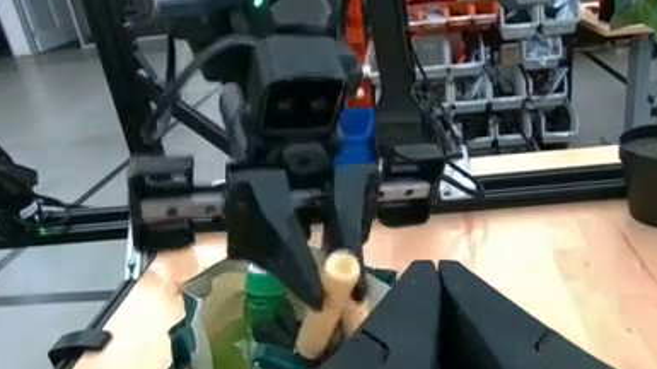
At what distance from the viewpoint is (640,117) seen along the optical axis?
2.55 metres

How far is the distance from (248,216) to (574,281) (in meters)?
0.42

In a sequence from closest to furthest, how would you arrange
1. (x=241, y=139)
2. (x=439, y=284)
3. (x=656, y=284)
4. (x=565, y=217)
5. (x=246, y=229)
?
(x=439, y=284), (x=246, y=229), (x=241, y=139), (x=656, y=284), (x=565, y=217)

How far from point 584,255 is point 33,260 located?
9.367 ft

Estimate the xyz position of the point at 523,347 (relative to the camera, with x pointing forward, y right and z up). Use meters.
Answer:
(0.066, 0.024, -0.020)

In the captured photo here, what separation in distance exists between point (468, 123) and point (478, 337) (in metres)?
2.50

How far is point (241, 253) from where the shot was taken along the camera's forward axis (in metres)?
0.32

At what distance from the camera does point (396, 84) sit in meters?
0.67

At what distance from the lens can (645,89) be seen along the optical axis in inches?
97.12

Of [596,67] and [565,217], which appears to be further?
[596,67]

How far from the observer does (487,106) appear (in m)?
2.39

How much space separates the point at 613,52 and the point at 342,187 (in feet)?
17.02

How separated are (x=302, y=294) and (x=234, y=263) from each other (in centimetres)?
20.1

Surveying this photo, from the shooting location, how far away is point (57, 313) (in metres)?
2.35

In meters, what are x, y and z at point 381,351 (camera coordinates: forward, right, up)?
(0.067, 0.007, -0.020)

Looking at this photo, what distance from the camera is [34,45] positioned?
6.08 m

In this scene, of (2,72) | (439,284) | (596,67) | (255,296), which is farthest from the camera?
(2,72)

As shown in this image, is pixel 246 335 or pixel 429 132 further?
pixel 429 132

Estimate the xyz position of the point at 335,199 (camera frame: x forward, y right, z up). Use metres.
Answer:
(0.304, 0.005, -0.008)

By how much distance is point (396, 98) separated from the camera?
2.232 feet

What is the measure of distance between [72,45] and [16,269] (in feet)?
14.12

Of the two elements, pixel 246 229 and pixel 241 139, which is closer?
pixel 246 229

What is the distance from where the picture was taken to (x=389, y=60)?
65.8 cm
